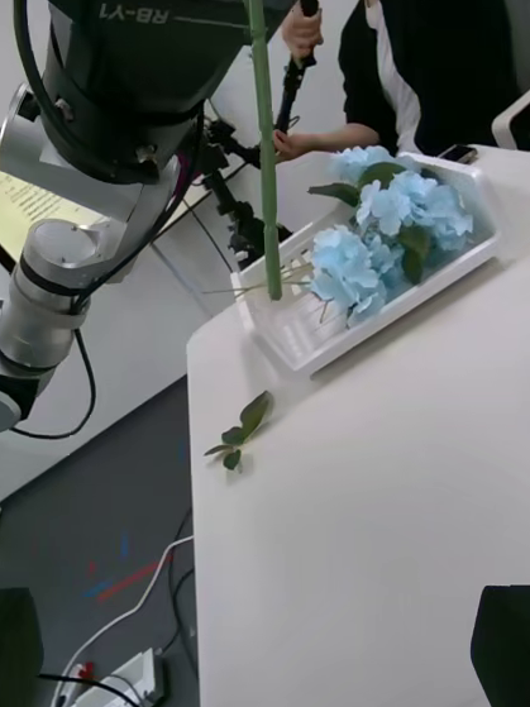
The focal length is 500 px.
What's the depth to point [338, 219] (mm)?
886mm
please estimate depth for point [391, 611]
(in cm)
41.2cm
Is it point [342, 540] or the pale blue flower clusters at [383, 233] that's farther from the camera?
the pale blue flower clusters at [383, 233]
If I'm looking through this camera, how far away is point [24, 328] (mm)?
423mm
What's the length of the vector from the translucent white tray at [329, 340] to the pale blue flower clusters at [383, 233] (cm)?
17.6cm
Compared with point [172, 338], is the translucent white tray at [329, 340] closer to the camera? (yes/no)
yes
